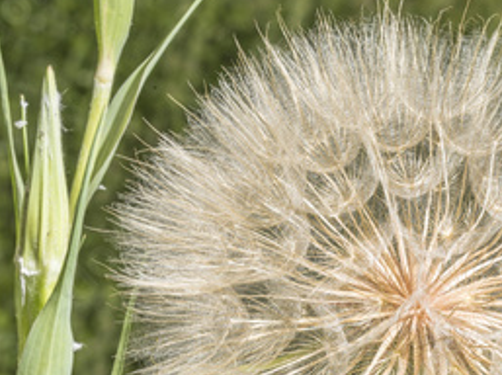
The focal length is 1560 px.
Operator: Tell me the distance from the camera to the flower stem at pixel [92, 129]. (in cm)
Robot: 22.2
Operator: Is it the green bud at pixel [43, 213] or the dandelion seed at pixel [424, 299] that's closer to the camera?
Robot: green bud
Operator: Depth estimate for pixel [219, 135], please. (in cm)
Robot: 24.8
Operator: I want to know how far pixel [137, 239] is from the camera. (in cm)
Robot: 24.8
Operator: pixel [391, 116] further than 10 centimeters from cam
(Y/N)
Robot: Y.
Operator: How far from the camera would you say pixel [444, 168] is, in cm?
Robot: 26.5
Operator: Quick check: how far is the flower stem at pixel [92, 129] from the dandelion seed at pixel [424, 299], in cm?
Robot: 6.4
